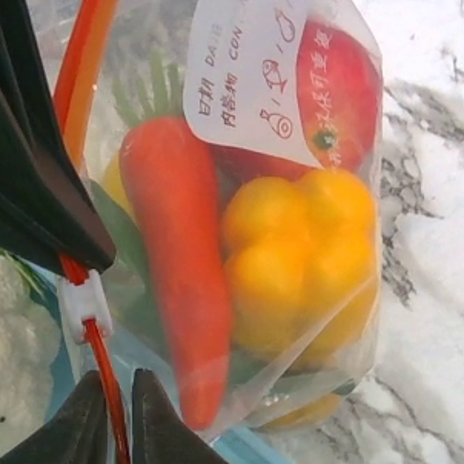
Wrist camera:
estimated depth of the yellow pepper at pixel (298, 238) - 21.6cm
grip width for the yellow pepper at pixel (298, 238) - 5.5cm
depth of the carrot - 19.8cm
